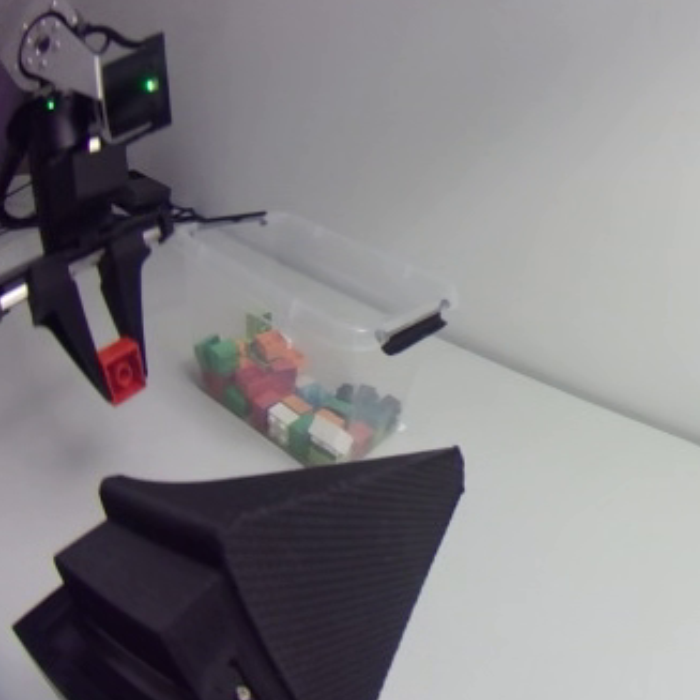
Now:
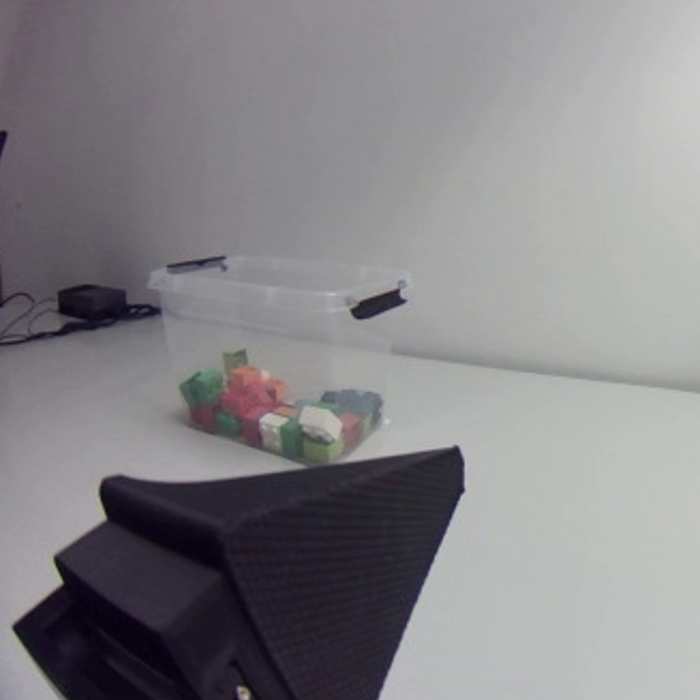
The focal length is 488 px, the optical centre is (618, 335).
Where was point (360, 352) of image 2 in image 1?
[386, 369]
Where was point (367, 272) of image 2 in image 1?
[410, 273]
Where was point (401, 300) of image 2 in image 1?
[440, 324]
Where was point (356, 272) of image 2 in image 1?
[398, 271]
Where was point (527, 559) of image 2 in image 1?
[507, 636]
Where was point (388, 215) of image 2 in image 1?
[454, 188]
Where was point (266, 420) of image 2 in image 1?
[275, 412]
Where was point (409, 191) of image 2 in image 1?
[481, 170]
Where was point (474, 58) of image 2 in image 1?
[582, 44]
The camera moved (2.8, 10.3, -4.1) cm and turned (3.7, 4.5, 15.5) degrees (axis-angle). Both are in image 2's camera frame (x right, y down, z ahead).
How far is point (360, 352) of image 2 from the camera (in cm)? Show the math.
In image 1: (386, 369)
Lens distortion: too large to triangulate
Depth ≈ 43.6 cm
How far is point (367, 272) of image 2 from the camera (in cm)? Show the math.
In image 1: (410, 273)
Lens distortion: too large to triangulate
Depth ≈ 51.1 cm
